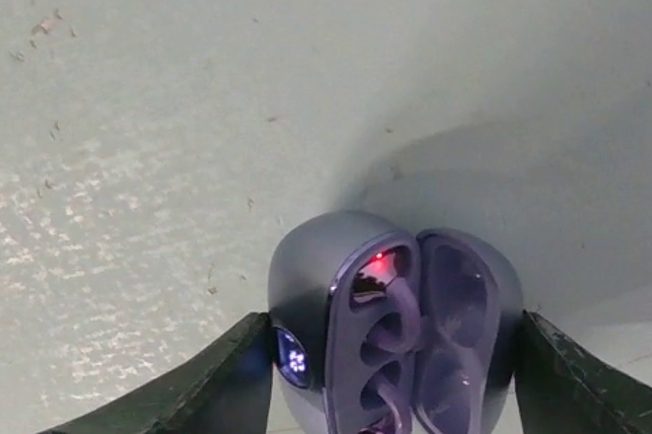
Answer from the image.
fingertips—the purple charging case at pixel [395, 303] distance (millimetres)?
22 mm

